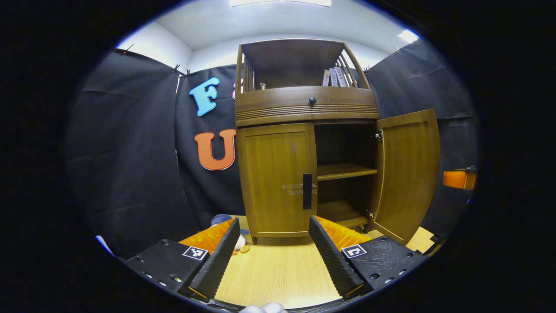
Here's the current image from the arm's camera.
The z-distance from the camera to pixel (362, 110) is 40.7 cm.
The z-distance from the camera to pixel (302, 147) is 44.6 cm.
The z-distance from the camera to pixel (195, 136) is 82.2 cm.
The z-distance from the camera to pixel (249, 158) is 45.7 cm.
